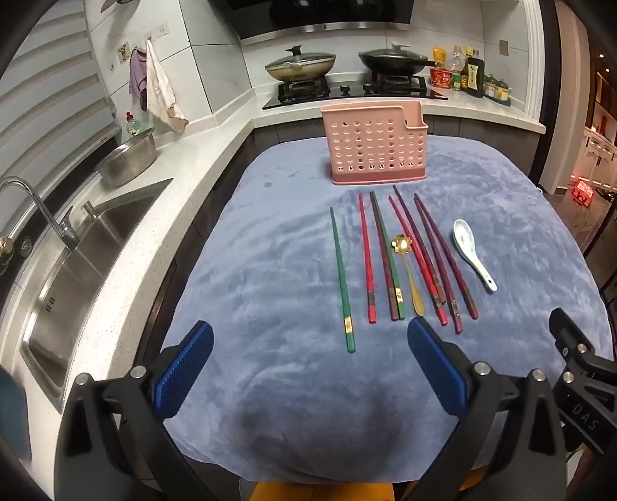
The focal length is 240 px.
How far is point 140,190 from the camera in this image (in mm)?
527

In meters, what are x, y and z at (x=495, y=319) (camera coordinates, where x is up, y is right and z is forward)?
(-0.081, 0.220, 0.205)

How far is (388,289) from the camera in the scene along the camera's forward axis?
266 millimetres

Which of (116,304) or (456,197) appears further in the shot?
(456,197)

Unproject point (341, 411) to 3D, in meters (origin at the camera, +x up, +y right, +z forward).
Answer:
(-0.154, 0.032, 0.187)

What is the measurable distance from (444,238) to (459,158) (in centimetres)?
28.0

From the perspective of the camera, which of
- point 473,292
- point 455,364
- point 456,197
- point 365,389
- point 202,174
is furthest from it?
point 202,174

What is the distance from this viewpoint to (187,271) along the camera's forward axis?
399mm

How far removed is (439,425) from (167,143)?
114.2 cm

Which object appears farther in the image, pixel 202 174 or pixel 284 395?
pixel 202 174

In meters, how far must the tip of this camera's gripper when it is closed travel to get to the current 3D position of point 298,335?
0.132

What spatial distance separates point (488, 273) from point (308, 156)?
45.7 centimetres

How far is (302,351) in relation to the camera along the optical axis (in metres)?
0.236

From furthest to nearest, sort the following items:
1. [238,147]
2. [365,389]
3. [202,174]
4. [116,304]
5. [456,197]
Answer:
[238,147] → [202,174] → [456,197] → [116,304] → [365,389]

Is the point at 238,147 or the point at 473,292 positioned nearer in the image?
the point at 473,292

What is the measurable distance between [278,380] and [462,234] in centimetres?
30.6

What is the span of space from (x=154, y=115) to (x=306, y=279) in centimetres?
87.5

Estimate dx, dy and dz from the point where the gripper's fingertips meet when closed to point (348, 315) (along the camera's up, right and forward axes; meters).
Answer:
(-0.037, 0.044, 0.119)

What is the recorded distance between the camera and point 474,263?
0.839ft

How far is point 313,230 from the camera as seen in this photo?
1.176 ft

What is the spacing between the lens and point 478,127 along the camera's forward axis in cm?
67.2

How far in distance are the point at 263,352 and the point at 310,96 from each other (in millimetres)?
935

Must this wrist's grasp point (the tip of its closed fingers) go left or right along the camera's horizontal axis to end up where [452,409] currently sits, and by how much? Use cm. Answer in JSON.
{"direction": "right", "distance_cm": 5.0}

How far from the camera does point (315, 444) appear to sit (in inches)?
6.63

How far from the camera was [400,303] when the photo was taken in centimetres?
24.9

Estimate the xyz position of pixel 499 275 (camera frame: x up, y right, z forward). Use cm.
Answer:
(-3.4, 25.7, 24.0)

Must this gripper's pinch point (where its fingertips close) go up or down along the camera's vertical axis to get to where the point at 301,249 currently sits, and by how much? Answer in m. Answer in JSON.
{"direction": "up", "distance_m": 0.036}
